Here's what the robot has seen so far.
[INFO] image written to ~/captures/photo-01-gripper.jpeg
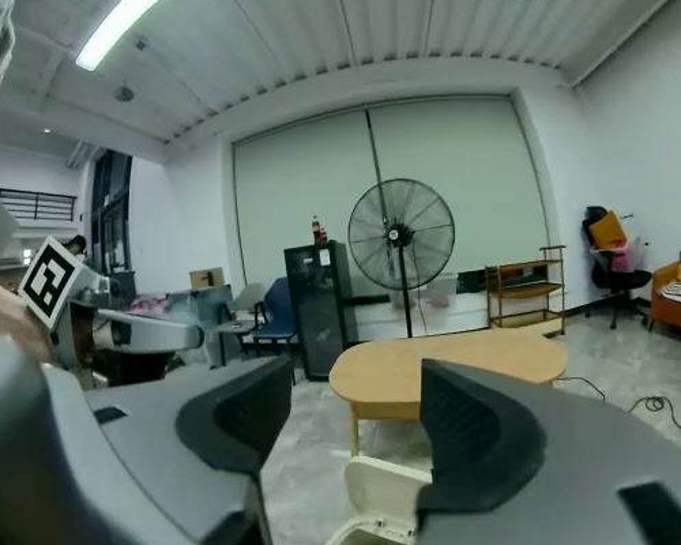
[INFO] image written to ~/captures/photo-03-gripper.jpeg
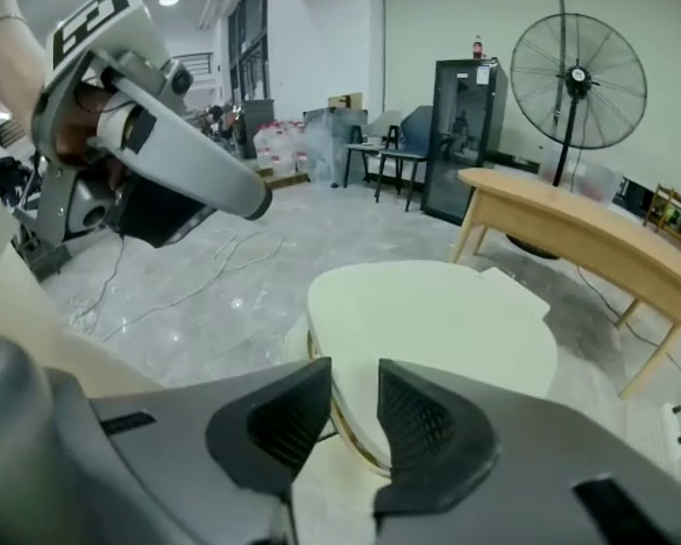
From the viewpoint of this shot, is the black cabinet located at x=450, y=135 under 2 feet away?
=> No
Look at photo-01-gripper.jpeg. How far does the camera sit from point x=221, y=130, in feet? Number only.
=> 6.7
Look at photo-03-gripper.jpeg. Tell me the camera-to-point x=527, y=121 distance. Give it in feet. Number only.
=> 3.3
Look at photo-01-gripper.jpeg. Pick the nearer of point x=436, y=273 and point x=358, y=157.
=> point x=436, y=273
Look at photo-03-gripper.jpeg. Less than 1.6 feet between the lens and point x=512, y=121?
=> No
